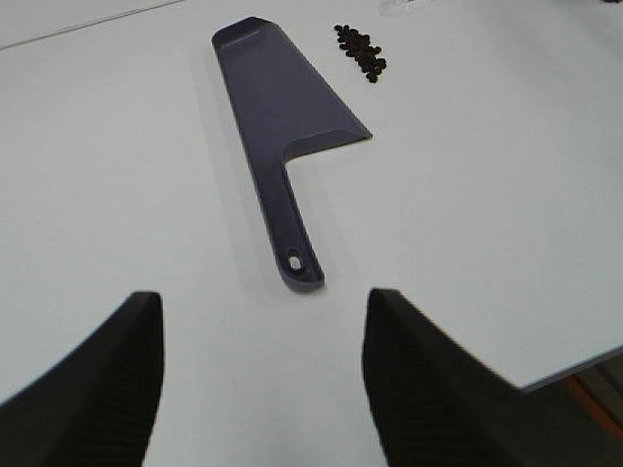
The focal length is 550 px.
**Question:** how far left or right do the fingers have to go to be in line with the grey dustpan located at (284, 133)
(in cm)
**Answer:** 2.7 centimetres to the right.

**Question:** What distance along the pointing axis separates the jaws from the grey dustpan located at (284, 133)? (in cm)
**Answer:** That'd be 40.0 centimetres.

